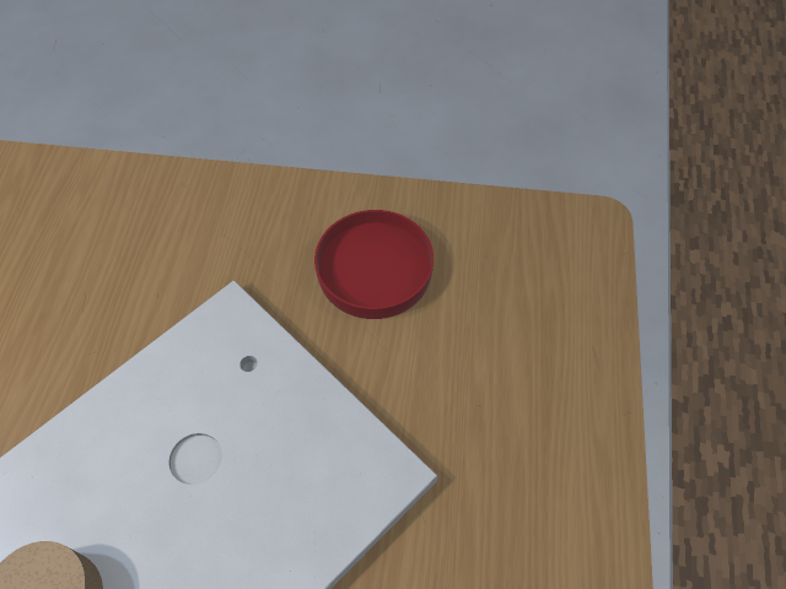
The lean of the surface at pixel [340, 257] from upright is 90°.
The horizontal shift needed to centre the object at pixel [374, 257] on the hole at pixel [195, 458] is 14.4 centimeters.
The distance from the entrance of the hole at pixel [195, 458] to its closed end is 0.3 centimeters.
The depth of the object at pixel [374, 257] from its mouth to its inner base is 1.1 centimeters.
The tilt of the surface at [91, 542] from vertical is 90°.
